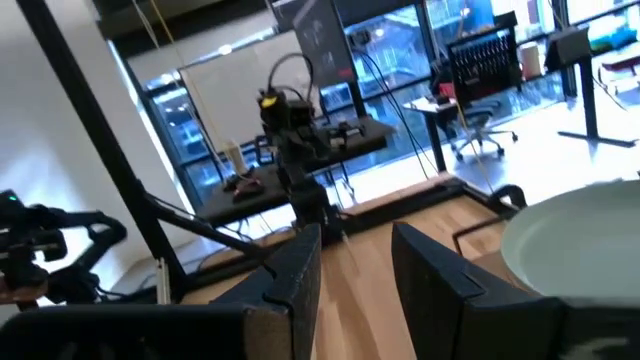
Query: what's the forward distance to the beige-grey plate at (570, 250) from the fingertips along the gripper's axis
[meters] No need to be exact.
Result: 0.16 meters
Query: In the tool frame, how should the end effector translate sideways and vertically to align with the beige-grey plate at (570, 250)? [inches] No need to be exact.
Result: right: 8 inches and down: 4 inches
